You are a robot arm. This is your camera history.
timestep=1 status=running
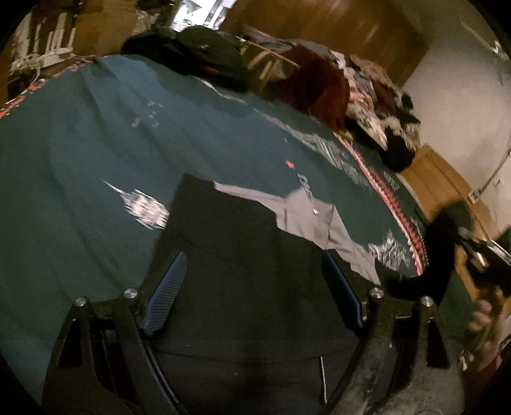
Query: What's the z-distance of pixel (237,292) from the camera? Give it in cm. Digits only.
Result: 20.0
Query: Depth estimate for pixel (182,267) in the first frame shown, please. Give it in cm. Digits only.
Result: 10.6
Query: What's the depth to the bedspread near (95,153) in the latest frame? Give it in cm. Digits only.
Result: 21.2
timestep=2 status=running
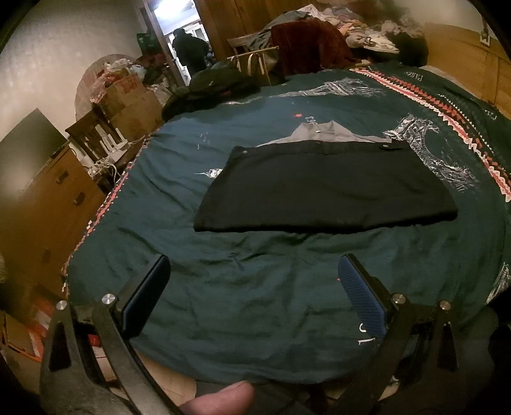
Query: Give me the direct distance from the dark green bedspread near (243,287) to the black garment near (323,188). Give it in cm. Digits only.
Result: 23.1
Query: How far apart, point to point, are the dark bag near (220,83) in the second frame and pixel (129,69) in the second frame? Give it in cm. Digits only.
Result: 120.4
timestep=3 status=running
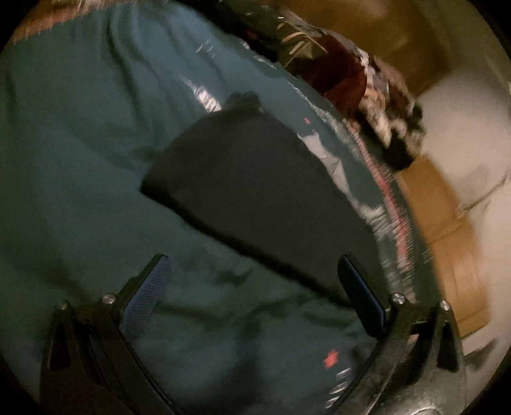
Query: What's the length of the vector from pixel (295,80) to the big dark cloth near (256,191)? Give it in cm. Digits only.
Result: 84.4
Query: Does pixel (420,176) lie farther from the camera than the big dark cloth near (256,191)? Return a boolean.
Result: true
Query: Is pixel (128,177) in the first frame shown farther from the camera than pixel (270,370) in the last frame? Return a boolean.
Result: true
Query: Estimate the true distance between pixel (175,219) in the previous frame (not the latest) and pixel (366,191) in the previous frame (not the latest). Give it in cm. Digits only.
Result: 39.7
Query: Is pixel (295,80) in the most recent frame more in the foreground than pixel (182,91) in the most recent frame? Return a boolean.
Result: false
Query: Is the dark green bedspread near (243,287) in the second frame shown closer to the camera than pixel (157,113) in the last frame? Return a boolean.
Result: false
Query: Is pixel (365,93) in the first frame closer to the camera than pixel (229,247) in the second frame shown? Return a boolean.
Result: false
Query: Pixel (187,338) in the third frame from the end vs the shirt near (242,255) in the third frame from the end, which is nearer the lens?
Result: pixel (187,338) in the third frame from the end
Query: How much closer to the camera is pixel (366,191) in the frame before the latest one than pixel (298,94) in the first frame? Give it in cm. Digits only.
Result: 84.6
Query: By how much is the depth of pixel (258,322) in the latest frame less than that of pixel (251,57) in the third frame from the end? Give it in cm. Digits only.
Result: 60.3
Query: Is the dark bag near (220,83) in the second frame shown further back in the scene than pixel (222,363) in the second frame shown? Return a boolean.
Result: true
